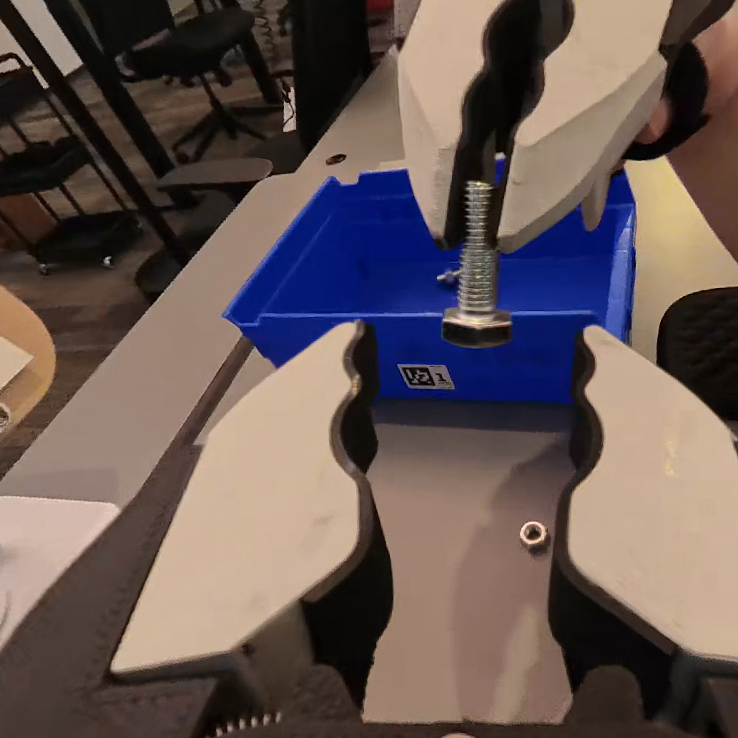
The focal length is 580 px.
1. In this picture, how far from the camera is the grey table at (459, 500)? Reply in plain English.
In camera coordinates, the grey table at (459, 500) has a depth of 39.3 cm.
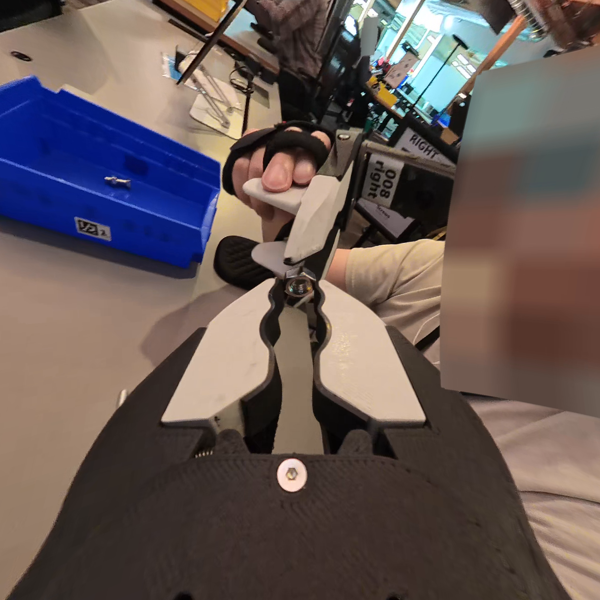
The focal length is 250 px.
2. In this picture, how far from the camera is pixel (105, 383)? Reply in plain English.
In camera coordinates, pixel (105, 383) has a depth of 29.1 cm.
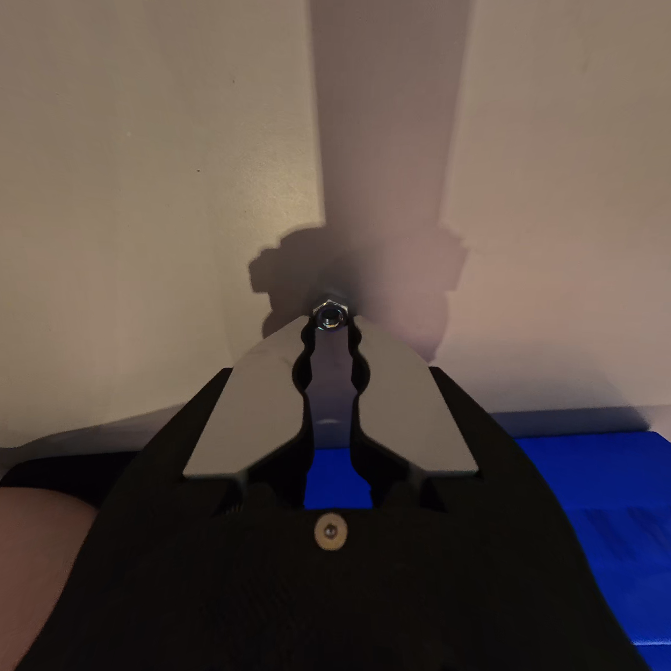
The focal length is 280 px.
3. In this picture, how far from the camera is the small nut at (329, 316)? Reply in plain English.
In camera coordinates, the small nut at (329, 316) has a depth of 14.1 cm.
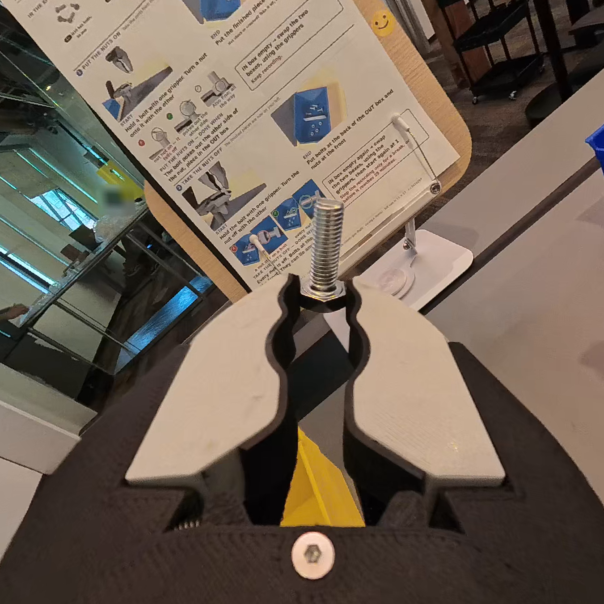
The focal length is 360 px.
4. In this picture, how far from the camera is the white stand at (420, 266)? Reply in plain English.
In camera coordinates, the white stand at (420, 266) has a depth of 54.3 cm.
